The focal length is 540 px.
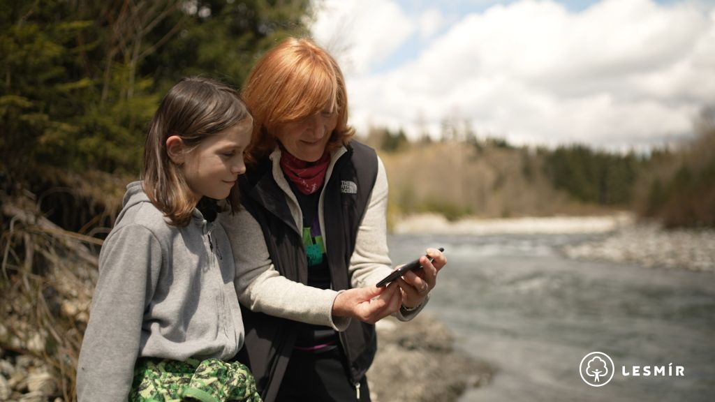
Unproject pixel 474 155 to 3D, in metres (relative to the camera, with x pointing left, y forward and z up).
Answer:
(-13.44, 62.62, 5.26)

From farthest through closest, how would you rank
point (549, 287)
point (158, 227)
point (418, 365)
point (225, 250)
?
1. point (549, 287)
2. point (418, 365)
3. point (225, 250)
4. point (158, 227)

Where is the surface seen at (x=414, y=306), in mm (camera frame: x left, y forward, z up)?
(-175, 1676, -323)

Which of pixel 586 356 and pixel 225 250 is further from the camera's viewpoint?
pixel 586 356

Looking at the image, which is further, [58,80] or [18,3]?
[58,80]

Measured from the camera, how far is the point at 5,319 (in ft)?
10.6

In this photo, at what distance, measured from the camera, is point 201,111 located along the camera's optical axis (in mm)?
1467

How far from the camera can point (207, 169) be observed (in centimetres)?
148

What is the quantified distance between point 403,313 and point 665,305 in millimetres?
10980

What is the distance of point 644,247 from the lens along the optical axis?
20.7 meters

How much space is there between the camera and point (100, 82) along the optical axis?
445cm

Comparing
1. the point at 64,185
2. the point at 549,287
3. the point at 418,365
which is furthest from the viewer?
the point at 549,287

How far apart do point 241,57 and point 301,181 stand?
4.63 meters

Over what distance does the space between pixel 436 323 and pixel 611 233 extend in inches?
1017

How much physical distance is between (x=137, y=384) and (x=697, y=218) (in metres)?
30.9

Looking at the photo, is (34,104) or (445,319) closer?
(34,104)

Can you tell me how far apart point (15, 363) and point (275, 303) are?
8.10 feet

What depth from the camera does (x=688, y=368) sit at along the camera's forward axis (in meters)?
7.02

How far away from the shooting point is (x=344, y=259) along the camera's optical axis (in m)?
1.79

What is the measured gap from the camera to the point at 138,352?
132cm

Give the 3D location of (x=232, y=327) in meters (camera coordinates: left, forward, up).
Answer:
(0.35, 1.52, -0.35)

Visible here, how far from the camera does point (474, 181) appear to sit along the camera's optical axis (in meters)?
47.9

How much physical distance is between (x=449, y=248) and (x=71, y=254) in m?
18.9
